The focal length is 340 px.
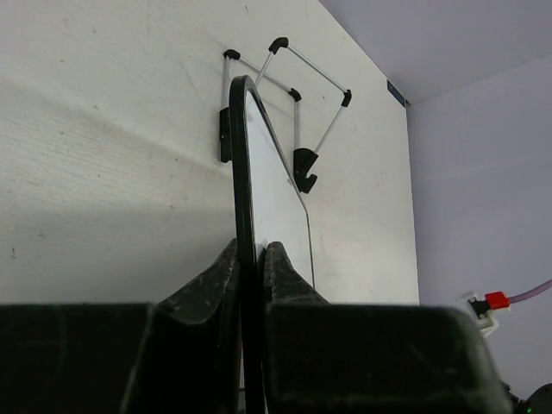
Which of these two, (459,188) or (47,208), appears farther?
(459,188)

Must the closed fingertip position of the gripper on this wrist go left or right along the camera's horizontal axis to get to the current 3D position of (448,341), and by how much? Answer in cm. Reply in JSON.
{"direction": "right", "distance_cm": 2.2}

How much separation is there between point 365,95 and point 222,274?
76.2cm

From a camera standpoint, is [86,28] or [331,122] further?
[331,122]

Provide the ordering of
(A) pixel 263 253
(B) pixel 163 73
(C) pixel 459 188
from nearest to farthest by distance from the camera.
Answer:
(A) pixel 263 253
(B) pixel 163 73
(C) pixel 459 188

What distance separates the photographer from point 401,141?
88.2 centimetres

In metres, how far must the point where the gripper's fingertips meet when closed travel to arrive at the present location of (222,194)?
0.28

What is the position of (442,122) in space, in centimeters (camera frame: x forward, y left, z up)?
(91.7, -47.0, 24.0)

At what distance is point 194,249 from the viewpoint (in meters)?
0.38

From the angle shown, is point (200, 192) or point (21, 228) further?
point (200, 192)

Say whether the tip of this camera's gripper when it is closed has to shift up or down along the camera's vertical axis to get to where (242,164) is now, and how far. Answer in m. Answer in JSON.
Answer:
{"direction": "up", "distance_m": 0.033}

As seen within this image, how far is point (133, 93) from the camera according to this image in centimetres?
35.6

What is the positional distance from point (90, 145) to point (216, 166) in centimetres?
14.6

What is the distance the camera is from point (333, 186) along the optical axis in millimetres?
606

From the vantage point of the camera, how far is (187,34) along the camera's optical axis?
422 millimetres

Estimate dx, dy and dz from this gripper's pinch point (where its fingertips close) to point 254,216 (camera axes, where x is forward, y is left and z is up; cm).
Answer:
(-3.0, 0.0, 1.4)

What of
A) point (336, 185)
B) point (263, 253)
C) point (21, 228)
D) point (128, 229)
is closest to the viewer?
point (263, 253)

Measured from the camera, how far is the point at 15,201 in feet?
0.88

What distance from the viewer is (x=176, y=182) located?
14.81 inches

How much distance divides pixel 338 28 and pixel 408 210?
0.45 metres

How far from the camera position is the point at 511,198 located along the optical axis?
75.8 centimetres

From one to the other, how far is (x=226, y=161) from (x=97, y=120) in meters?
0.15

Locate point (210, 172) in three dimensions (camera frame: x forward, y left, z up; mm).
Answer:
(412, 72, 45)

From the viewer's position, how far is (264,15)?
54.2cm

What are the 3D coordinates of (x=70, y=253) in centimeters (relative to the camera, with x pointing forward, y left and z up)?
(28.9, 17.2, -3.7)

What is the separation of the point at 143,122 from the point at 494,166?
2.625 feet

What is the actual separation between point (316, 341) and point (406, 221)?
0.85m
